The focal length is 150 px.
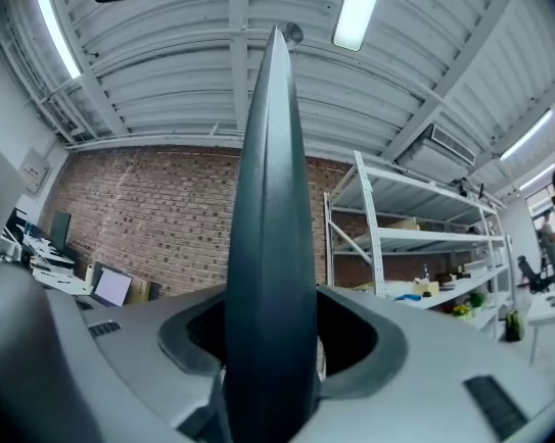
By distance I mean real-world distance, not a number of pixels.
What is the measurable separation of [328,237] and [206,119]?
199.7 centimetres

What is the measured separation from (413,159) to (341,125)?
106.0 centimetres

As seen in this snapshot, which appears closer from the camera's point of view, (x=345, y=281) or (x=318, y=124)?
(x=345, y=281)

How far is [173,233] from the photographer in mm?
1252

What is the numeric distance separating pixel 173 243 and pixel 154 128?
1.845 meters

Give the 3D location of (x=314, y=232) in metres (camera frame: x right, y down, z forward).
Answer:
(0.339, 0.101, 1.397)

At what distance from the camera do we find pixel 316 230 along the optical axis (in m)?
1.404

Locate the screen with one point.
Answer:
[113, 287]

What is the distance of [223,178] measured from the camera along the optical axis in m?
1.489

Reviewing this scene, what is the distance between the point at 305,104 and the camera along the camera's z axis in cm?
140.4

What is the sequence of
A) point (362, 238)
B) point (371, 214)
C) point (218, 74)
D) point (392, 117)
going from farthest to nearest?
point (392, 117), point (218, 74), point (362, 238), point (371, 214)

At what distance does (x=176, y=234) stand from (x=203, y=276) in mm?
461

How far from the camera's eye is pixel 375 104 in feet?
4.087

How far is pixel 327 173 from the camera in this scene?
1657mm

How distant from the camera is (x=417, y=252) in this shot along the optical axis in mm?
1355

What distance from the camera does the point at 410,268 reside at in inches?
53.25

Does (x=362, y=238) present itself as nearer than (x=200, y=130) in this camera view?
Yes

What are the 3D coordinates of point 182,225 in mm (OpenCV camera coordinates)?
(-871, 41, 1287)
